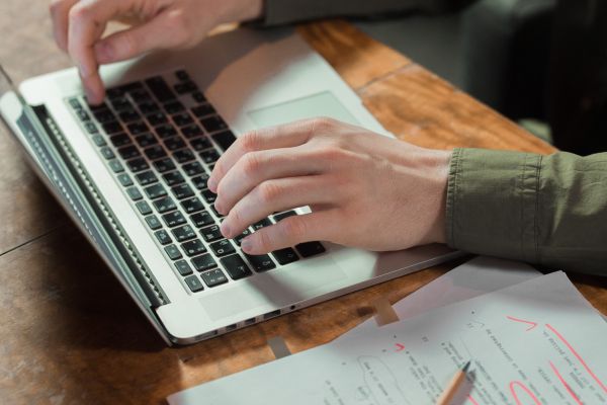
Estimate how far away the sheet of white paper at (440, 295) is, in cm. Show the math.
Opposite edges: (338, 338), (542, 274)
Actual span ~ 15.5 cm
Span in pixels = sqrt((542 - 338)**2 + (338 - 274)**2) = 214 px
Focal length ~ 1520 px
Distance from the camera = focal length * actual span / span in pixels = 1520 * 15.5 / 214 = 110.1 cm
